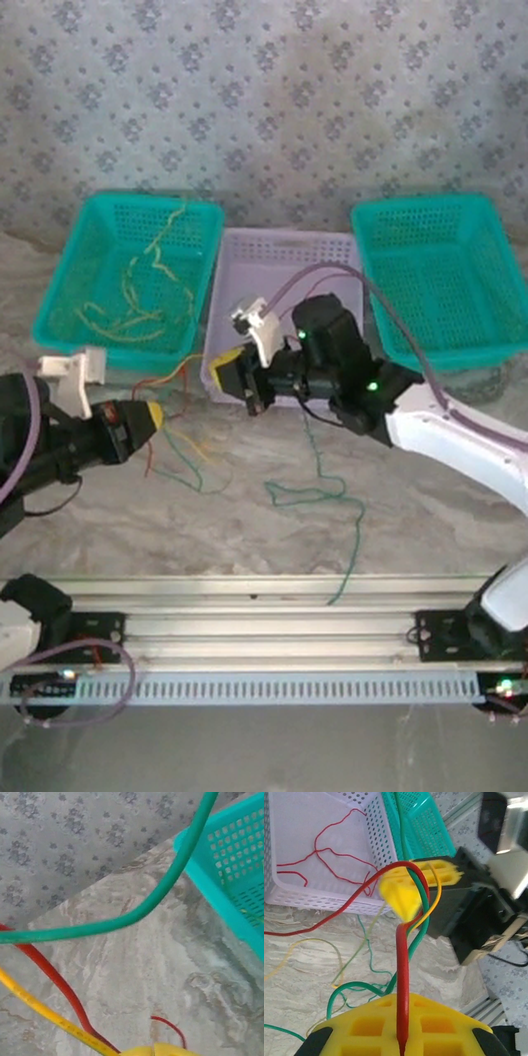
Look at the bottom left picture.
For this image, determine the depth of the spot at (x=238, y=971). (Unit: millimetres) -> 363
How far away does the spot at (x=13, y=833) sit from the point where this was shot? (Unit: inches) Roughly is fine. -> 22
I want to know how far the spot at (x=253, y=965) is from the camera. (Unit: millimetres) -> 360
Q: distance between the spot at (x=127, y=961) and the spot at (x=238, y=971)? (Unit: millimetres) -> 153
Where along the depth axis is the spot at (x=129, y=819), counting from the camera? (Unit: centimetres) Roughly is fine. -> 63
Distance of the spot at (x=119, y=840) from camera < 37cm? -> No.
